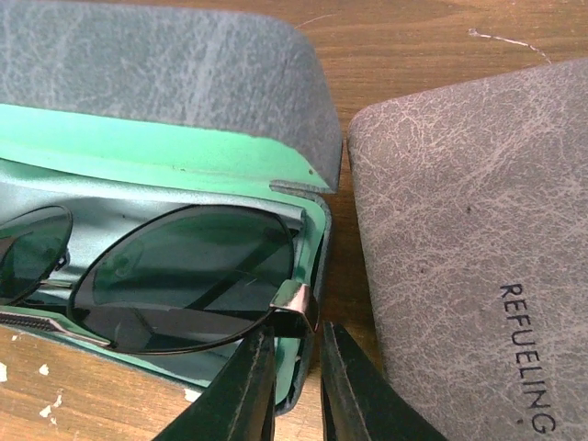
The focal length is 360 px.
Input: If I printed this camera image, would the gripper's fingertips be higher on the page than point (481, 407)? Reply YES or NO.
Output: YES
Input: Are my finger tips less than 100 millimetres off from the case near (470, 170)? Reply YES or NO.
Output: YES
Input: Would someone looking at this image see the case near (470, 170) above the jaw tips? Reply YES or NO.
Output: YES
